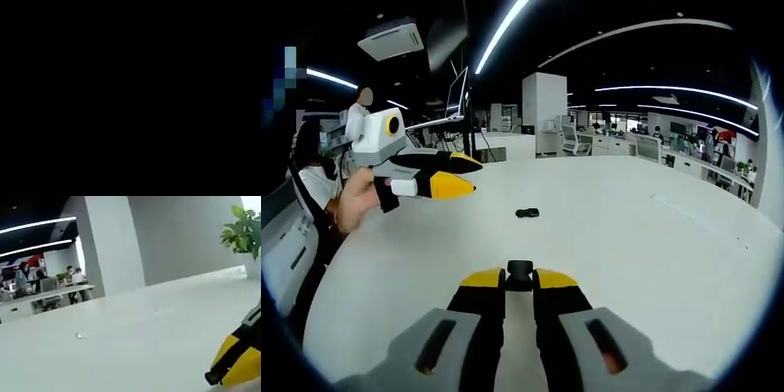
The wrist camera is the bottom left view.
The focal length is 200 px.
- Ranking the green potted plant at column 250, row 232 and the surface at column 11, row 314 by distance from the camera, which comes out farther? Answer in JSON.
- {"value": "surface at column 11, row 314"}
- Compute the depth of the surface at column 177, row 209 in camera coordinates. (Unit: m) No need to be exact. Answer in JSON.
- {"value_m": 3.2}
- Tell me how far into the scene the surface at column 79, row 218 sits, measured from the camera. (Unit: m) No need to be exact. Answer in JSON.
- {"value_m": 3.1}
- In this image, is the surface at column 10, row 261 over 10 m away from the camera? Answer in JSON.
- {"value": false}
- How much distance lies between the surface at column 11, row 314 and the green potted plant at column 250, row 232, point to point in m? No need to be exact. Answer in JSON.
- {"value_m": 2.4}
